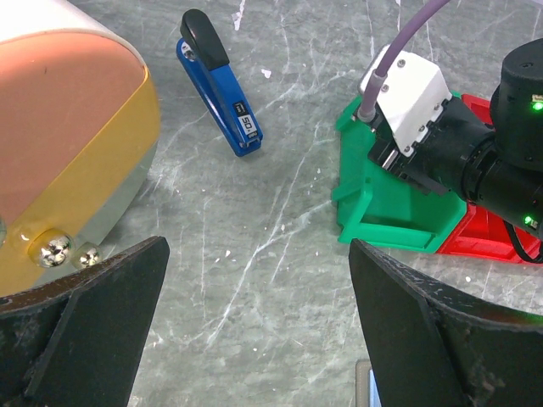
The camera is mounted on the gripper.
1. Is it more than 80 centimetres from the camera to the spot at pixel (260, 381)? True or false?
false
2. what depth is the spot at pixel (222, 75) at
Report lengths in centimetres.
33.9 centimetres
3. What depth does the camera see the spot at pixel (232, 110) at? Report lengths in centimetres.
34.1 centimetres
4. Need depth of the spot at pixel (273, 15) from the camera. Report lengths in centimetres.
42.5 centimetres
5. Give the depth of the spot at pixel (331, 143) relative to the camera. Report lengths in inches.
16.1 inches
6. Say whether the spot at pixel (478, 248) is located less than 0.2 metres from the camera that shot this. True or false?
false
